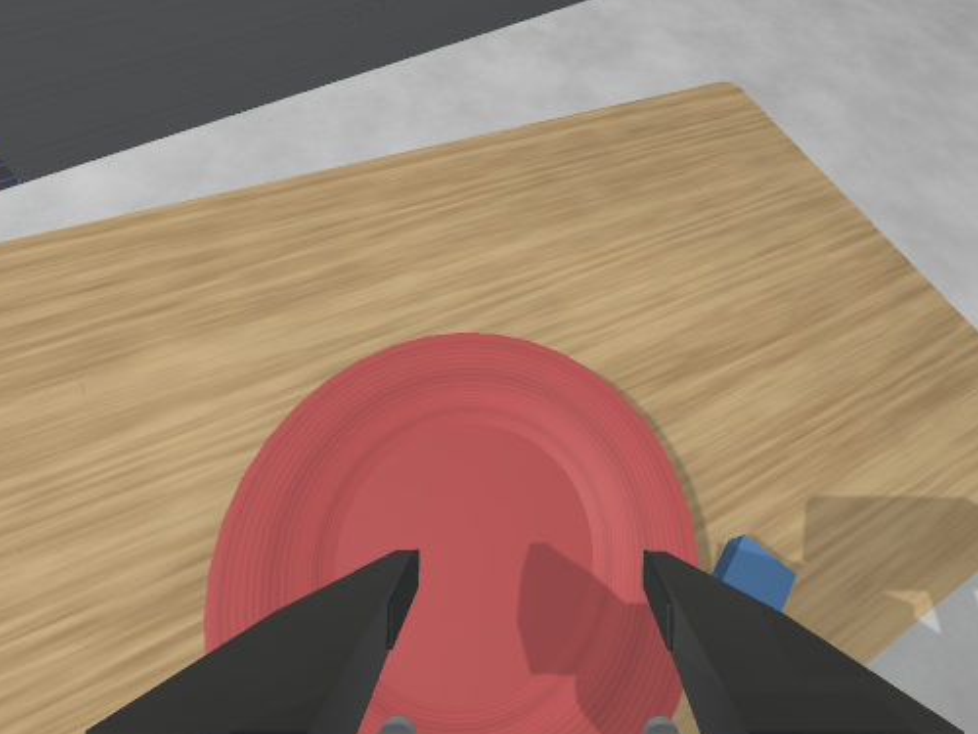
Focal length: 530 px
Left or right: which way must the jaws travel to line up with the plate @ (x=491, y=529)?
Left
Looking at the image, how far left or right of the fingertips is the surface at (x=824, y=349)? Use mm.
147 mm to the right
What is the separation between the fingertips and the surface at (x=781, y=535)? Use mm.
128 mm
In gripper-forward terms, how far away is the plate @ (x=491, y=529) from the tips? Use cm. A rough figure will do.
6 cm
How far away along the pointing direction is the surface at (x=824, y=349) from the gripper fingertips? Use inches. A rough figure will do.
5 in
